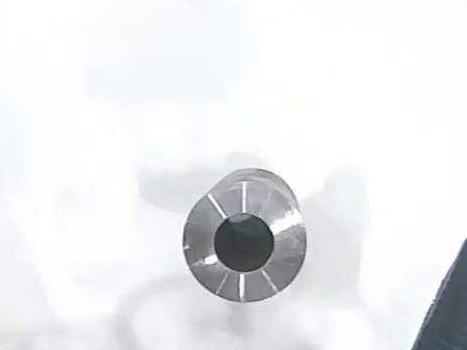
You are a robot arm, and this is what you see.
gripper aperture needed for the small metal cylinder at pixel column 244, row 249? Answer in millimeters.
38 millimeters
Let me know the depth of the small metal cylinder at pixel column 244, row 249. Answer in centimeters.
14.3 centimeters
